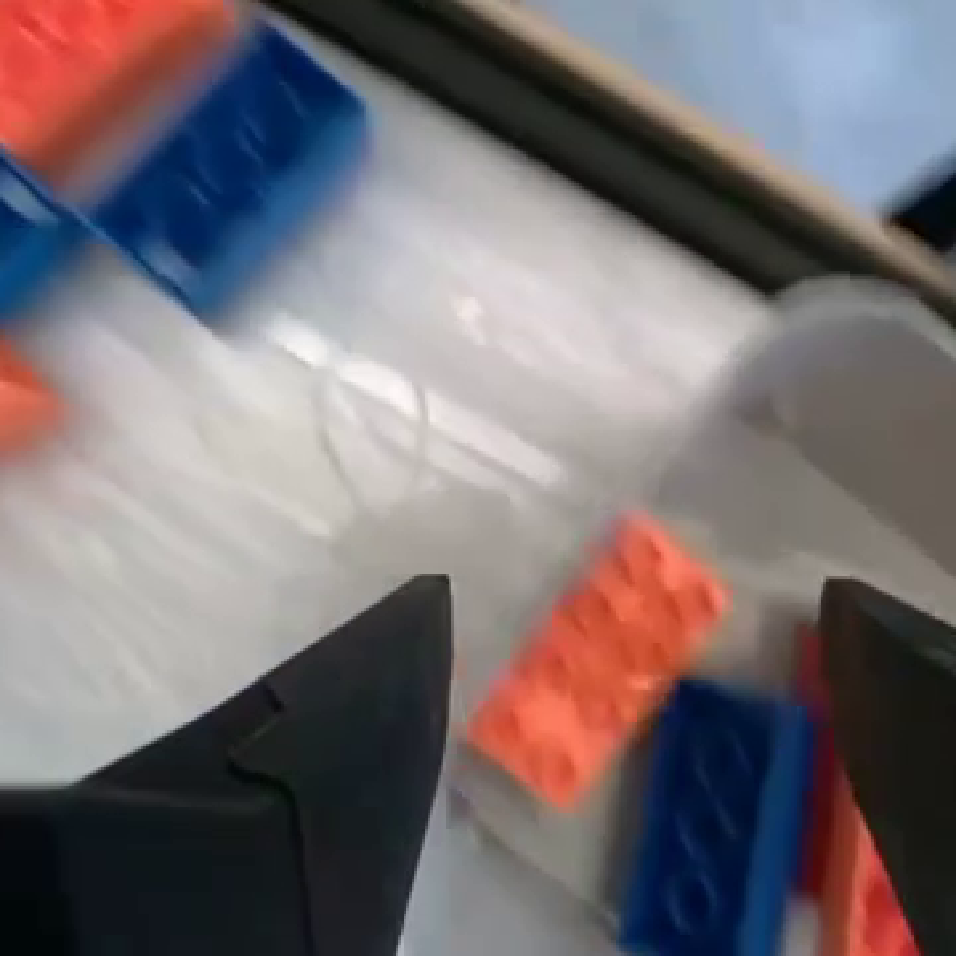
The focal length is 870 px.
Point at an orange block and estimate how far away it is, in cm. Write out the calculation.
Location: (601, 659)
Endpoints: (512, 775), (686, 551)
Span in the image = sqrt((686 - 512)^2 + (775 - 551)^2) = 284 px
True span ≈ 6.2 cm
Depth = focal length * true span / span in the image = 870 * 6.2 / 284 = 19.0 cm
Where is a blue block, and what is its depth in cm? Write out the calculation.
Location: (715, 792)
Endpoints: (641, 811), (803, 841)
Span in the image = sqrt((803 - 641)^2 + (841 - 811)^2) = 165 px
True span ≈ 3.7 cm
Depth = focal length * true span / span in the image = 870 * 3.7 / 165 = 19.5 cm
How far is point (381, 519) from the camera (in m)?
0.219
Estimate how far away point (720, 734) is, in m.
0.196
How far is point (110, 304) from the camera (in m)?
0.216
